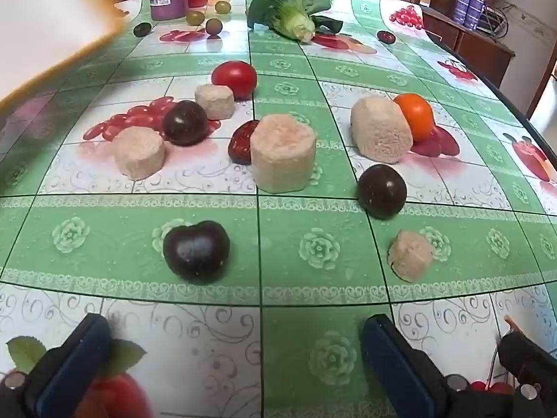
[request] Which side edge of the image does the orange fruit at (416, 116) fail to be nearer to than the red tomato at (234, 79), left or right?
[reply] Left
[request] Dragging the mouse pointer from the bok choy at (290, 10) to the dark plum at (196, 252) in this image, which way would it move, right or left?
[reply] Left
[request] An instruction says 'move ___ from the dark plum at (196, 252) to reach the orange fruit at (416, 116)' in the camera's view. Which word would make it wrong, right or left?
[reply] Left
[request] Using screen coordinates where y increases downward, is the dy needed to move a cursor from the bok choy at (290, 10) to the orange fruit at (416, 116) negative or positive?
[reply] Positive
[request] Would a camera move just long enough to touch the dark plum at (196, 252) be too short to touch the bok choy at (290, 10)?
[reply] Yes
[request] If this photo were converted to a disparity image with closer points shown lighter, which would be darker, the bok choy at (290, 10) or the red tomato at (234, 79)?
[reply] The bok choy
